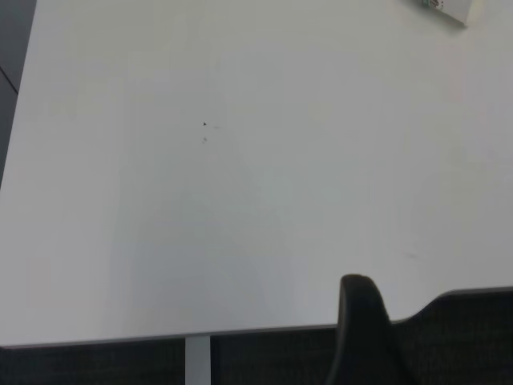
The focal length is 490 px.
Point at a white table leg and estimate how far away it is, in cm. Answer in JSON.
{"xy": [197, 361], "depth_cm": 128.6}
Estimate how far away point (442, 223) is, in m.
0.515
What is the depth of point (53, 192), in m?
0.536
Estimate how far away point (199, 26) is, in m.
0.640
